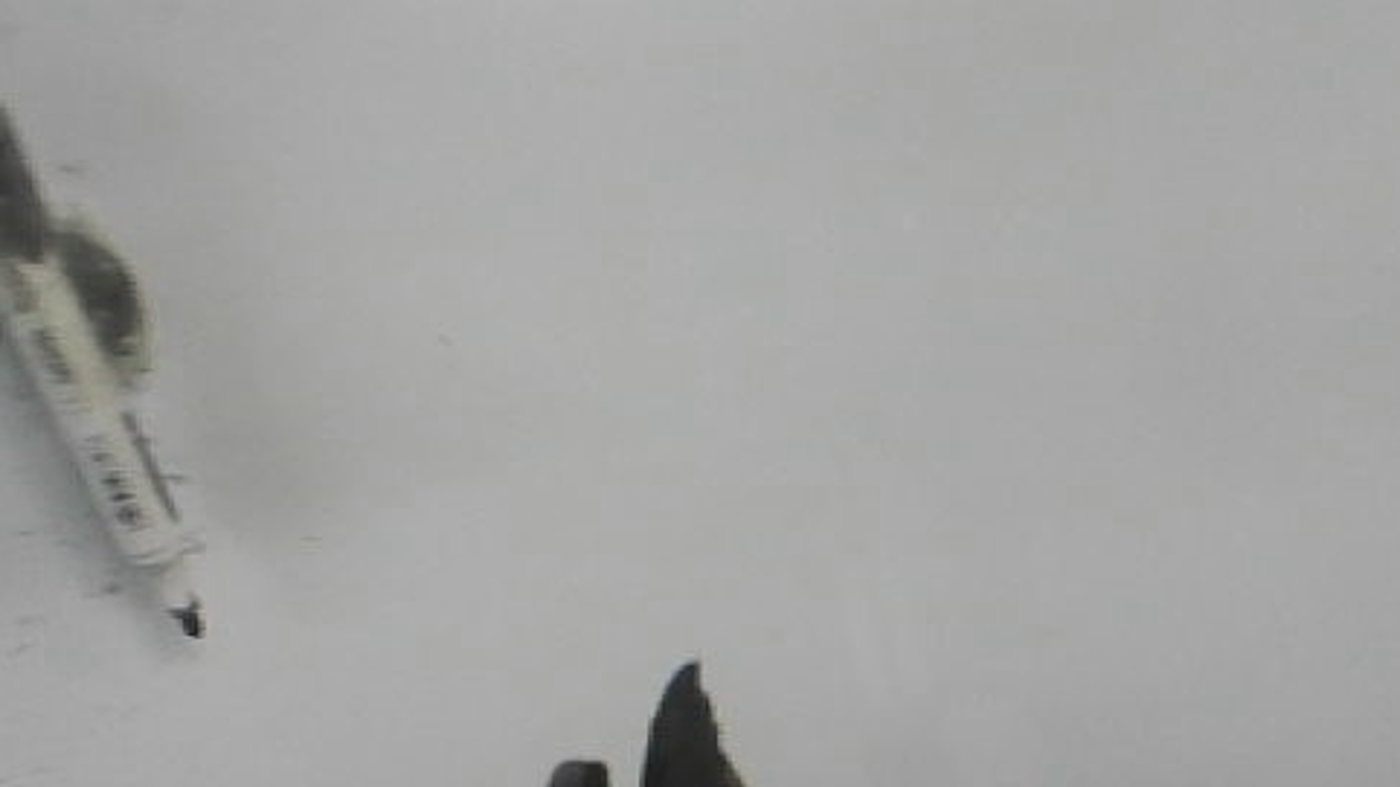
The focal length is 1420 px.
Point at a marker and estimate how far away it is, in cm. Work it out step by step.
Location: (56, 283)
Edge pixels: (23, 362), (138, 300)
Size in the image = √((138 − 23)² + (362 − 300)²) = 131 px
Actual size ≈ 2.9 cm
Depth = focal length × actual size / size in the image = 1420 × 2.9 / 131 = 31.4 cm
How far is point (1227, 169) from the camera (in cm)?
37.7
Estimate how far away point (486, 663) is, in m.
0.382
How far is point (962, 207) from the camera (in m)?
0.365
